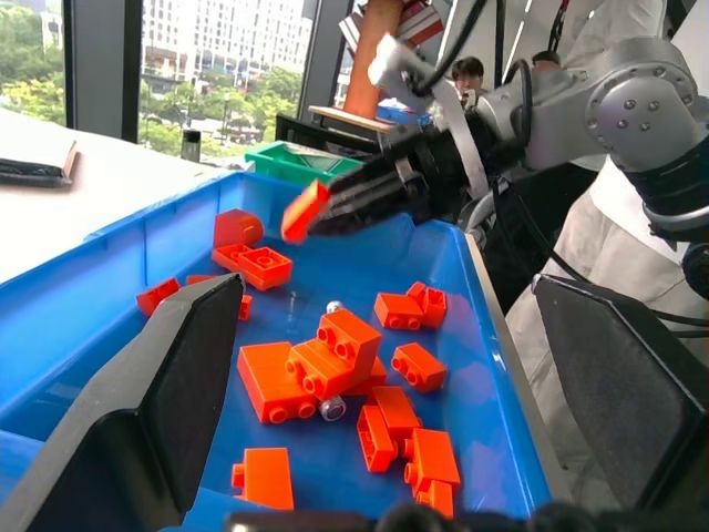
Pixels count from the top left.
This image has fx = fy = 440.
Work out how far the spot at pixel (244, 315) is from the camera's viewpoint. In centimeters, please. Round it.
31 cm
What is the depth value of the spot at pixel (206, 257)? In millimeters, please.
377 mm
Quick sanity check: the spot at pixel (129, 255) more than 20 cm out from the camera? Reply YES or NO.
YES
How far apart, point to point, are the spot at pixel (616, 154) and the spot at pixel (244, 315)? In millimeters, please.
266 mm
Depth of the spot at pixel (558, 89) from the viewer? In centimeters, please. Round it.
26 cm
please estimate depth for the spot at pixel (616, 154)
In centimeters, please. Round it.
27 cm
